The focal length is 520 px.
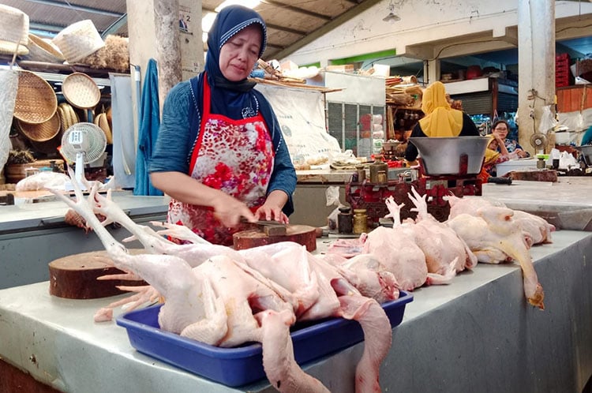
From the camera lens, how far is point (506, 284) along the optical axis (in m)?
1.84

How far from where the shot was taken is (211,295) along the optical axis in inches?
40.4

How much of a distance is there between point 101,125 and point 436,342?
779cm

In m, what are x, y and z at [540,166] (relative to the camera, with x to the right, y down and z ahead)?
(3.04, -0.38, 6.42)

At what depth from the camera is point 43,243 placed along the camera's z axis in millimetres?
3514

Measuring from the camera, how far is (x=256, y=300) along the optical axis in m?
1.07

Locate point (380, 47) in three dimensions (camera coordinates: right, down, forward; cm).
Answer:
(251, -440, 1526)

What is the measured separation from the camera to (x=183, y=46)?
522 cm

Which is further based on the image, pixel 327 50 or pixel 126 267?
pixel 327 50

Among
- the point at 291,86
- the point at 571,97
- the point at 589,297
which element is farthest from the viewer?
the point at 571,97

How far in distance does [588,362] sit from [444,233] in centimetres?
150

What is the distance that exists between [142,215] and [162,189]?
188 centimetres

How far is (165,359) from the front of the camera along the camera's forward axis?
1.09 metres

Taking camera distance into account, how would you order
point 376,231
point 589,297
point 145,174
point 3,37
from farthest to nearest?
point 3,37
point 145,174
point 589,297
point 376,231

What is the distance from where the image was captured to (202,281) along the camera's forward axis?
3.47 feet

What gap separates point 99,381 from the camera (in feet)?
4.09

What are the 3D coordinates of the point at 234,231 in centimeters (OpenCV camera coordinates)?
(-31, 17, 255)

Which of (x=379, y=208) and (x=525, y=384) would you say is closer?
(x=525, y=384)

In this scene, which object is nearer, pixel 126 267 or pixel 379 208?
pixel 126 267

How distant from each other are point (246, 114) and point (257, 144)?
0.15m

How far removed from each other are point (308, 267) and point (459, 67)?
18086 millimetres

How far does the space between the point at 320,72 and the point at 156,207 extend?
6779mm

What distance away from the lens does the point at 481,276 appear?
6.05ft
